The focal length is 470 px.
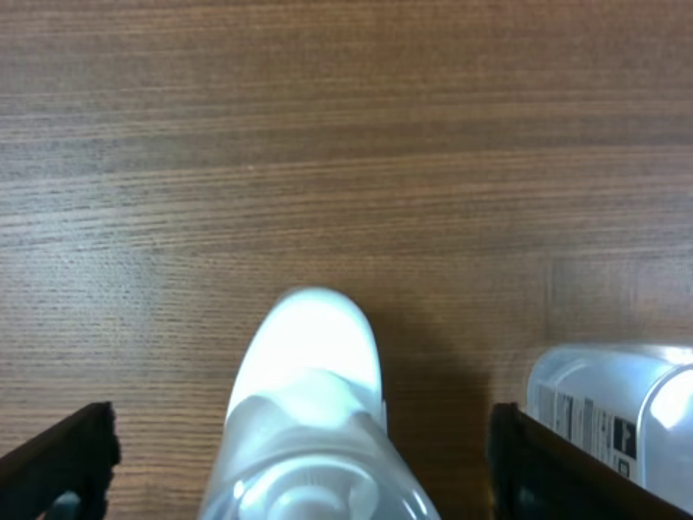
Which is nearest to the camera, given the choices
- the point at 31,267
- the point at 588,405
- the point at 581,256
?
the point at 588,405

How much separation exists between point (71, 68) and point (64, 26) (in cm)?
1.8

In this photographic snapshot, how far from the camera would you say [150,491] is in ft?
0.59

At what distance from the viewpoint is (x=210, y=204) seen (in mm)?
188

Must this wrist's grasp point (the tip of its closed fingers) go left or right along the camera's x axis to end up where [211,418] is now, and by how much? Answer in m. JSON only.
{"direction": "left", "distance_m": 0.045}

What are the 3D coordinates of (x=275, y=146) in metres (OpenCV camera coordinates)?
(-0.030, -0.047, 0.193)

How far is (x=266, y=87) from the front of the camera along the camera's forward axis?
194 mm

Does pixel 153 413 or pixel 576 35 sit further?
pixel 576 35

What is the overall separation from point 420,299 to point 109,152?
0.14 m

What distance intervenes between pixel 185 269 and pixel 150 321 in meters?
0.03

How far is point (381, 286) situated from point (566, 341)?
8.1 centimetres

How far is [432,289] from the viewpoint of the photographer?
0.20 meters

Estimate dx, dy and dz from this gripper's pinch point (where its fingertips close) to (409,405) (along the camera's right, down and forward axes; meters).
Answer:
(0.035, 0.025, 0.100)

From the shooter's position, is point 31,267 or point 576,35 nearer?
point 31,267

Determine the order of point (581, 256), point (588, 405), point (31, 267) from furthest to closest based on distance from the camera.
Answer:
point (581, 256) → point (31, 267) → point (588, 405)

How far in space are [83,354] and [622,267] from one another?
8.94 inches

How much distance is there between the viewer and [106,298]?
181 mm

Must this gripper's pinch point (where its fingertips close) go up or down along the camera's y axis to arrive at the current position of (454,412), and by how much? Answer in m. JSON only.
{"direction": "down", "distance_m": 0.029}

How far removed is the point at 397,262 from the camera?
0.20 meters

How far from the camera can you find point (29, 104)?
18.1 cm

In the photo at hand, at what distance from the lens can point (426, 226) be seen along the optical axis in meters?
0.20

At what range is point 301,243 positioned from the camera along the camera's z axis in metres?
0.19

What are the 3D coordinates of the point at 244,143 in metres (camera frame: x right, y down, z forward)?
(-0.042, -0.048, 0.191)

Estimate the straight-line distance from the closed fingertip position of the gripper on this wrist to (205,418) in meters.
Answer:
0.10

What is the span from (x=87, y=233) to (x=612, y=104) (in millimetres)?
229

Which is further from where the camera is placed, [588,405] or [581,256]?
[581,256]

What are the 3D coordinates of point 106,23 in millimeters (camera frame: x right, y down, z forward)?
(-101, -99, 187)
